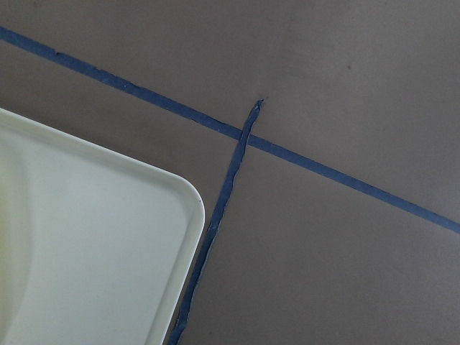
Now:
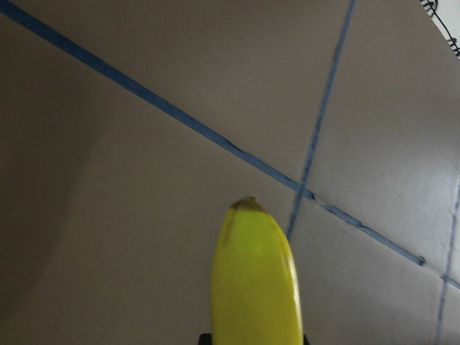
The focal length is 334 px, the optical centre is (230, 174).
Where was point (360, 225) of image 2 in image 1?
out of view
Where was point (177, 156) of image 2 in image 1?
[447, 258]
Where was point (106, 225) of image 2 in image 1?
[405, 326]
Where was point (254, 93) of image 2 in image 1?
out of view
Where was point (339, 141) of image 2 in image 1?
out of view
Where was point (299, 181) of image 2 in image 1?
out of view
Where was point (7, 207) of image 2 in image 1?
[344, 320]
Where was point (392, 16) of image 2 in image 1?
out of view
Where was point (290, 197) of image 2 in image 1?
out of view
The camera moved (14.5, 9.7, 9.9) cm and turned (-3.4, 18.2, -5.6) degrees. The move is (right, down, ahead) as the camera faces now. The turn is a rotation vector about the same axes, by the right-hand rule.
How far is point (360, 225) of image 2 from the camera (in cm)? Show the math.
Match in image 1: out of view, so can't triangulate
Depth by eye ≈ 45.5 cm
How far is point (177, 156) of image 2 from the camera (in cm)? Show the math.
Match in image 1: (447, 258)
Lens distortion: small
Without the rotation = (447, 258) rotated by (3.4, -18.2, 5.6) degrees = (310, 241)
Parallax in x = 310 - 177 = 133 px
Pixels from centre = 310 - 230 = 80 px
Depth = (focal length × move right - pixels from centre × move ahead) / parallax = (334 × 14.5 - 80 × 9.9) / 133 = (4843 - 792) / 133 = 4051 / 133 = 30.5 cm
